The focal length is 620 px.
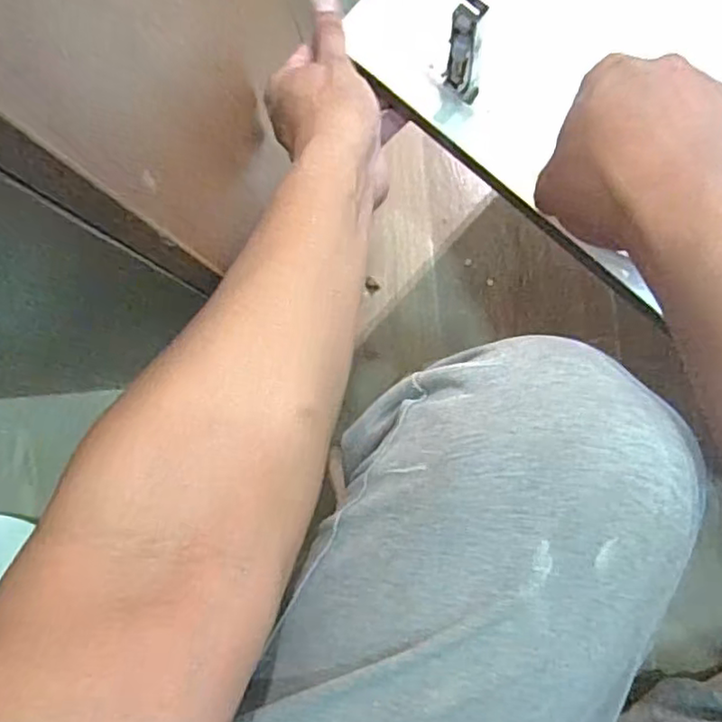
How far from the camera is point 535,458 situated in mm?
216

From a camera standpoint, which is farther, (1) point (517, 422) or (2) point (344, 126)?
(2) point (344, 126)

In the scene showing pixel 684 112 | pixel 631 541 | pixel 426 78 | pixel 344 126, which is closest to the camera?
pixel 631 541

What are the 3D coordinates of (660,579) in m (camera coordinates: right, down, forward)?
(0.111, 0.081, 0.221)

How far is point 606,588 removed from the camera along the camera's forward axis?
21.2cm

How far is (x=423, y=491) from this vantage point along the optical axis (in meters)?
0.235

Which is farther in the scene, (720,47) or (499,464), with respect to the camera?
(720,47)

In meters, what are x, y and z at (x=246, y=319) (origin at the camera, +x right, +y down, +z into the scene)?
(-0.050, -0.018, 0.275)

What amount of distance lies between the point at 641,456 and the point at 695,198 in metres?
0.096

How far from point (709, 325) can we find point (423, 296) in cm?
53.2

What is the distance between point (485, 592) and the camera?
0.217 m

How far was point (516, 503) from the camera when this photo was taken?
21.5 cm

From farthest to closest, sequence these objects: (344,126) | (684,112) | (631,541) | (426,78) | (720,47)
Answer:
(720,47), (426,78), (344,126), (684,112), (631,541)

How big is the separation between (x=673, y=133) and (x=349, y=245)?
0.532 feet

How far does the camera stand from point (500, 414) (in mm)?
230

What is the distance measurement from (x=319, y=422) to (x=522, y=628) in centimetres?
11.9

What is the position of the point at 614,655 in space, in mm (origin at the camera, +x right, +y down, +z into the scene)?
(97, 113, 228)

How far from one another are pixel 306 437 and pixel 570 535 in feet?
0.376

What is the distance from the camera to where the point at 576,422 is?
0.717 ft

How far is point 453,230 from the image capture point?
0.745 meters

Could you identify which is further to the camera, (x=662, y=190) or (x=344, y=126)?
(x=344, y=126)

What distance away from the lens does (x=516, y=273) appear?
2.387 ft

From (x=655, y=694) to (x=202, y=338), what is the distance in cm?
59.9
